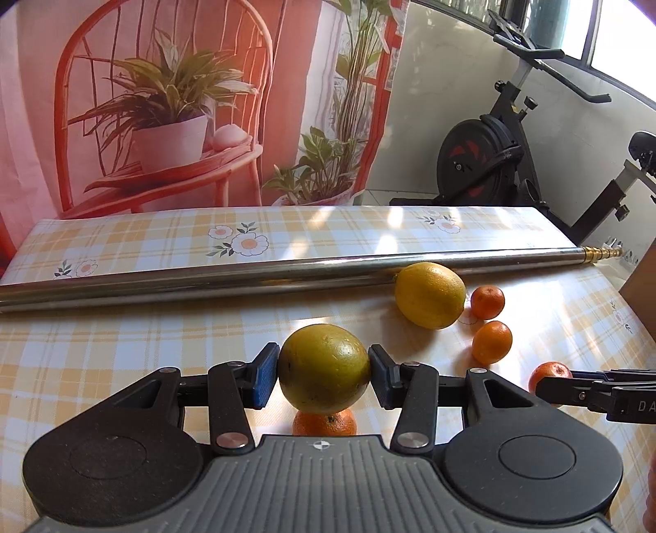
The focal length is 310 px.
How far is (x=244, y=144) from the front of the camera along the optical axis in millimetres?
571

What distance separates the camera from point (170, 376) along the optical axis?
8.8cm

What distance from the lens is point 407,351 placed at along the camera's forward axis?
239mm

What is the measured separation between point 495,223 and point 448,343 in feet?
0.976

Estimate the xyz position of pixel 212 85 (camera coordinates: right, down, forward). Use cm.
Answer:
(-18.7, -33.0, 42.6)

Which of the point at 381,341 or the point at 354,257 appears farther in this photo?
the point at 354,257

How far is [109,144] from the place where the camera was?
35.3 centimetres

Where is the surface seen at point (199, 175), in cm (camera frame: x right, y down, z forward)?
(-22.8, -19.1, 52.0)

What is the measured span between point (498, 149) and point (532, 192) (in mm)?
350

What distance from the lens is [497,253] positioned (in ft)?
1.044

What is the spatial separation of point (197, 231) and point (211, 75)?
12.13 inches

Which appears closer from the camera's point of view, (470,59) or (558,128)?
(558,128)

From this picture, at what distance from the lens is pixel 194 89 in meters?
0.407

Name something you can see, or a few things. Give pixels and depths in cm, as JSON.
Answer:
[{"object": "checked table", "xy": [123, 349], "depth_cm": 19.8}, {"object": "greenish-yellow citrus", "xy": [324, 368], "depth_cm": 12.2}, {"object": "small orange", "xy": [325, 423], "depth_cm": 15.8}]

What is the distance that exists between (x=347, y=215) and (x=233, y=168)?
0.322m

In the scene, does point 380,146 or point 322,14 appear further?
point 380,146

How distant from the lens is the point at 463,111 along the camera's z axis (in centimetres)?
125.2

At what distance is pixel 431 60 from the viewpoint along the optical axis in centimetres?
106.5
